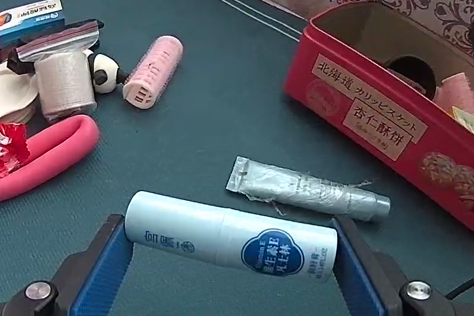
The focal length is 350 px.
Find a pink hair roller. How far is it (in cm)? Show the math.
Location: (155, 73)
Endpoints: (140, 61), (168, 82)
Size in the image = √((168 - 140)² + (82 - 61)²) = 35 px
True size ≈ 2.7 cm
Depth = focal length · true size / size in the image = 350 · 2.7 / 35 = 27.0 cm
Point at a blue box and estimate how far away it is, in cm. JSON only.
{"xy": [33, 18], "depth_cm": 29.6}
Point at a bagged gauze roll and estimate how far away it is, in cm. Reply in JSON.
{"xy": [66, 84], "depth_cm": 21.9}
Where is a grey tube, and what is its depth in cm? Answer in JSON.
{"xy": [304, 191], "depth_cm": 21.7}
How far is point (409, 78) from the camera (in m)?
0.274
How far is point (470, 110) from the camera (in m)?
0.257
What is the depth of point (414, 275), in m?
0.189
